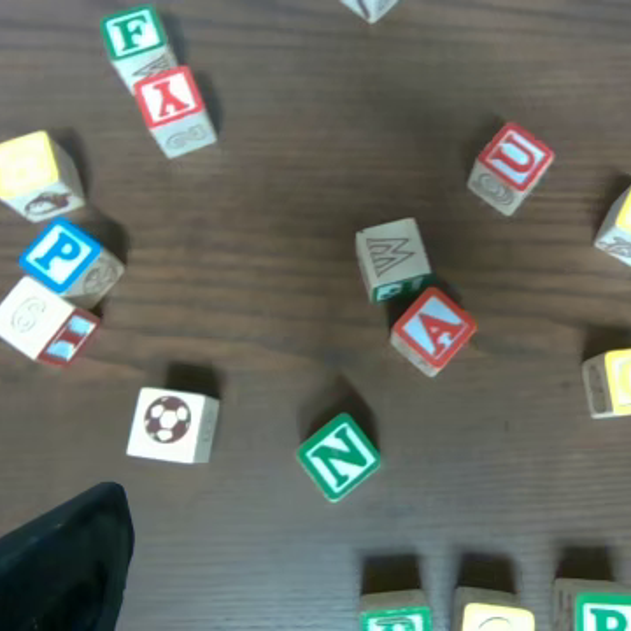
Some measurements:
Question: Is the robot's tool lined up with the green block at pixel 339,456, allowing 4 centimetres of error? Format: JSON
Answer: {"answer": false}

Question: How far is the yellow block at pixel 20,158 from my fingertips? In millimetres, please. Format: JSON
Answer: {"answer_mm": 282}

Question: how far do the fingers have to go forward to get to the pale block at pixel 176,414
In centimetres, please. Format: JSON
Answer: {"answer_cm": 13.8}

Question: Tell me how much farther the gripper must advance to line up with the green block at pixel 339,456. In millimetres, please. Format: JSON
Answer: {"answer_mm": 129}

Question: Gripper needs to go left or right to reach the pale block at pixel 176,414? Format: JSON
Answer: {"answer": "left"}

